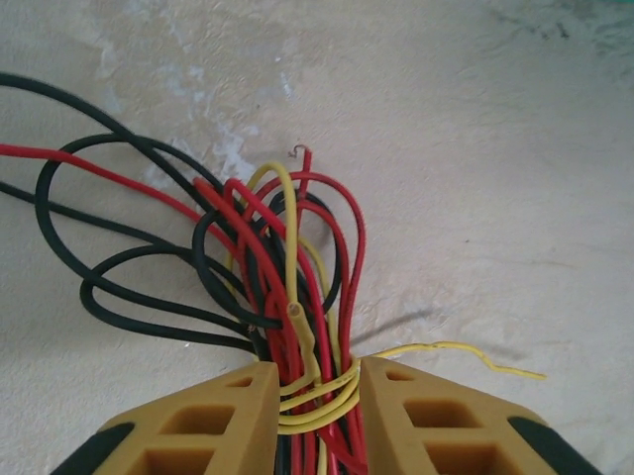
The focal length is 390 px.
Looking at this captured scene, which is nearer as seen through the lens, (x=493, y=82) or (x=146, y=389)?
(x=146, y=389)

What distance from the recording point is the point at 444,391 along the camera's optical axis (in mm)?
73

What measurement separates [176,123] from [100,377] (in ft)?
0.33

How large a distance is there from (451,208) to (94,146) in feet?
0.53

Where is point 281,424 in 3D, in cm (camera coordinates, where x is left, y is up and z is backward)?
(1.0, -6.0, -12.1)

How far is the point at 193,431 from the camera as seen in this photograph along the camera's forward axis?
0.07 m

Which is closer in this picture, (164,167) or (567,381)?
(164,167)

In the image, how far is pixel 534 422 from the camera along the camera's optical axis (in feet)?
0.20

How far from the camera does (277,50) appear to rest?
16.8cm

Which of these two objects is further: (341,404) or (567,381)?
(567,381)

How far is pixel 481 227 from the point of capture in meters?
0.20

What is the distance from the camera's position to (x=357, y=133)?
0.18 meters

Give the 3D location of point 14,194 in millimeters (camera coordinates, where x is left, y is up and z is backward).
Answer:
(102, 14, -131)

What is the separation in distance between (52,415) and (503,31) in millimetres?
278

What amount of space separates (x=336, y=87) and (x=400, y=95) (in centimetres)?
3.4

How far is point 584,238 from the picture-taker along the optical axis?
228mm

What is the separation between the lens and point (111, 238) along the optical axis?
142mm
